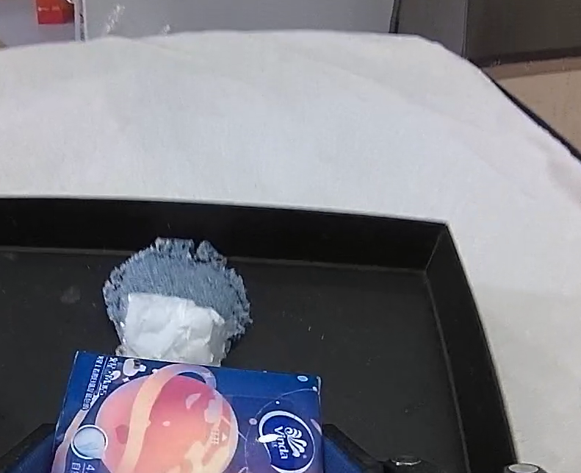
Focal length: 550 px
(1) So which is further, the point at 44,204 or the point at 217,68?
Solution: point at 217,68
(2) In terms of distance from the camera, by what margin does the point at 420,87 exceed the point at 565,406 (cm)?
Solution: 27.1
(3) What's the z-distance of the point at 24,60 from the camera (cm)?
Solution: 49.7
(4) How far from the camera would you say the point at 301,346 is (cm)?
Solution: 24.4
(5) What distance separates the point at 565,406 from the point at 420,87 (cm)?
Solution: 35.0
